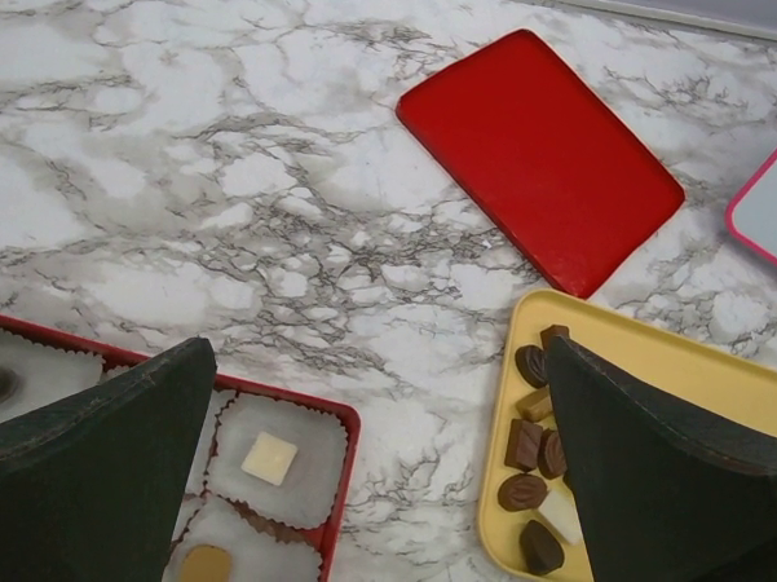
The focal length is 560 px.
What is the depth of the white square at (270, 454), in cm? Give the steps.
True size ≈ 2.6 cm
Edge pixels: (260, 477), (278, 439)
Size in pixels = sqrt((278 - 260)^2 + (477 - 439)^2) = 42 px
Depth = focal length * true size / size in pixels = 560 * 2.6 / 42 = 34.7 cm
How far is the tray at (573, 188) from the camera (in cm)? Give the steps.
True size ≈ 25.1 cm
Edge pixels: (457, 62), (631, 251)
Size in pixels = sqrt((631 - 457)^2 + (251 - 62)^2) = 257 px
Depth = focal length * true size / size in pixels = 560 * 25.1 / 257 = 54.7 cm
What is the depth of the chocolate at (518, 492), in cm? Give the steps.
True size ≈ 3.6 cm
Edge pixels: (498, 495), (547, 488)
Size in pixels = sqrt((547 - 498)^2 + (495 - 488)^2) = 49 px
Depth = focal length * true size / size in pixels = 560 * 3.6 / 49 = 41.1 cm
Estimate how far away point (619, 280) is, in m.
0.515
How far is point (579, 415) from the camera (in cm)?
12.2
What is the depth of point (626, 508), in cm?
9.8
